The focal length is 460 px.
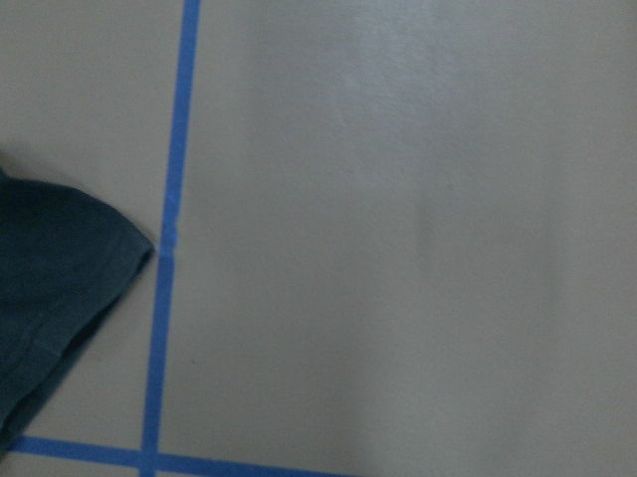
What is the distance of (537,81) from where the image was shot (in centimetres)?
25.7

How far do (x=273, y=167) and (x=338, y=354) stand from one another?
11.2 cm

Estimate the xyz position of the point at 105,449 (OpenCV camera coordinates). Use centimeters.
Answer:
(-12.2, 12.1, 26.2)

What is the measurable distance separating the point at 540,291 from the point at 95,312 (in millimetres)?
250

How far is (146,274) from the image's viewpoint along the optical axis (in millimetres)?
266

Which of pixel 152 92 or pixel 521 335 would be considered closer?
pixel 521 335

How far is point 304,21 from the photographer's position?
10.54 inches

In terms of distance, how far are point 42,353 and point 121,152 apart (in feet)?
0.407

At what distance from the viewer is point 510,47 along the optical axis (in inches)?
10.20

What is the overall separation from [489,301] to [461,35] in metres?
0.151

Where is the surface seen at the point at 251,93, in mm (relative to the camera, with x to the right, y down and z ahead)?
(-40, -83, 267)

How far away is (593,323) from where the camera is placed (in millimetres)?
248

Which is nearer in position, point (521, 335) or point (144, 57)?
point (521, 335)

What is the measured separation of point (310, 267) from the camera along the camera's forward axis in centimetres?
26.0

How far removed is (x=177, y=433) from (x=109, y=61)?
22.1cm

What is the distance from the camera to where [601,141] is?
0.253 metres

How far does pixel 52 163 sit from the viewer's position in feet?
0.897

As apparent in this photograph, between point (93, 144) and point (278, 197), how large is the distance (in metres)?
0.115

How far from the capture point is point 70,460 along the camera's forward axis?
0.861 ft

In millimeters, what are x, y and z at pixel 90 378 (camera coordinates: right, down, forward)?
(-132, 81, 264)
